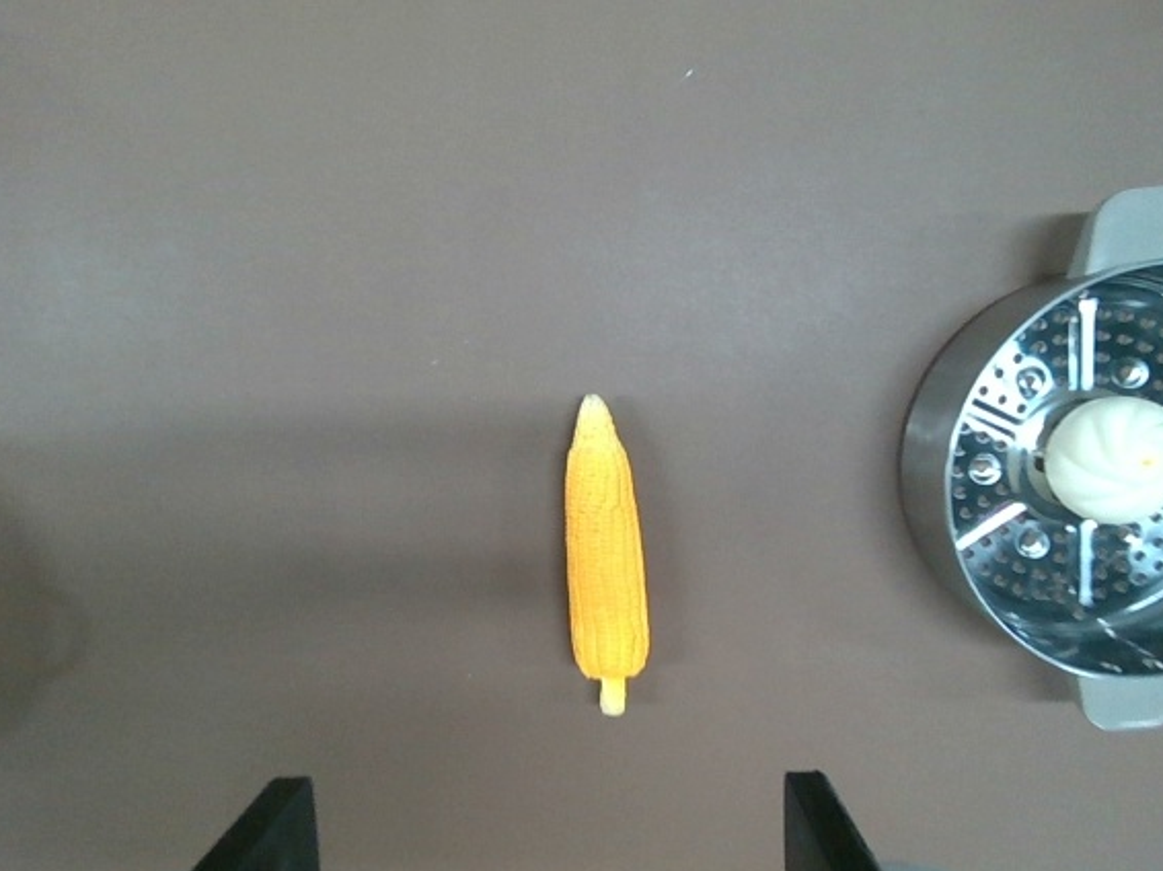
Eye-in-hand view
How wide should I open the fingers to get around the corn located at <603, 528>? 4.6cm
